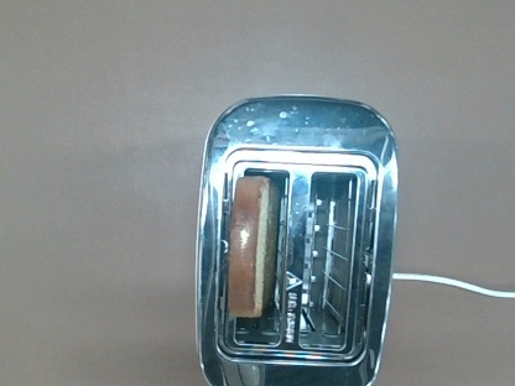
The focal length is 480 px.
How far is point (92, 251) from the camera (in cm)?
56.6
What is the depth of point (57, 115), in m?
0.549
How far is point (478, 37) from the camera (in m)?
0.528
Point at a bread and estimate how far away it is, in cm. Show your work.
Pixel: (256, 197)
Edge pixels: (247, 317), (258, 176)
Size in the image = √((258 − 247)² + (317 − 176)²) = 141 px
True size ≈ 10.1 cm
Distance from the camera = focal length × true size / size in the image = 480 × 10.1 / 141 = 34.4 cm
